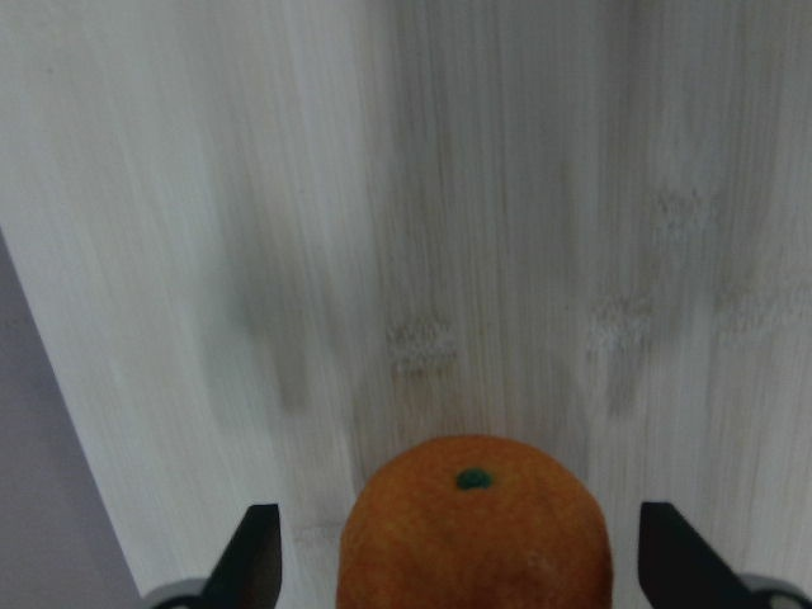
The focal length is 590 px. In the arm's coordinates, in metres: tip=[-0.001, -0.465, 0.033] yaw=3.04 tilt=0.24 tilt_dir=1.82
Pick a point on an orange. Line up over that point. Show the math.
Orange: pixel (470, 520)
Going straight down, the gripper lands at: (442, 465)
Error right in the image: about 0.000 m
Error up in the image: about 0.016 m (measured parallel to the ground, though from here the point appears below the landing spot)
Image right, in the arm's axes = (cos(yaw), sin(yaw)) = (cos(3.04), sin(3.04)) = (-0.995, 0.101)
Image up, in the arm's axes = (-sin(yaw), cos(yaw)) = (-0.101, -0.995)
Move = error right * image right + error up * image up = 0.000 * (-0.995, 0.101) + 0.016 * (-0.101, -0.995) = (-0.002, -0.016) m
Goal = tip + move = (-0.001, -0.465) + (-0.002, -0.016) = (-0.003, -0.481) m
Distance to move = sqrt((-0.002)^2 + (-0.016)^2) = 0.016 m
Lined up to begin with (within 0.02 m)? 0.016 < 0.02, so yes
